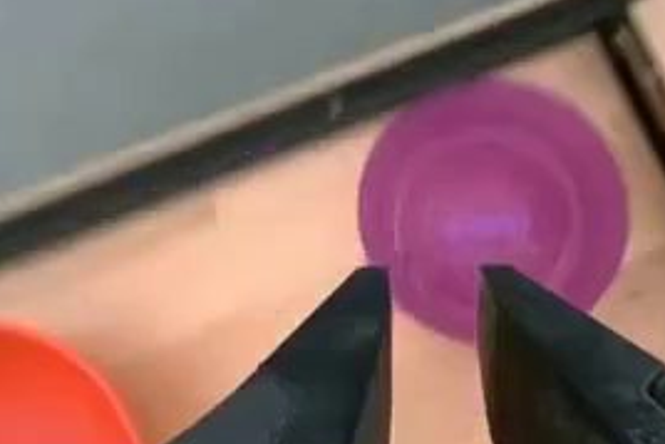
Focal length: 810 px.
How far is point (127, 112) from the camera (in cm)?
128.7
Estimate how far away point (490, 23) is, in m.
0.390
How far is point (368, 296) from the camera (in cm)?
9.5
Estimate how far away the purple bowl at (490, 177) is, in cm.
38.5
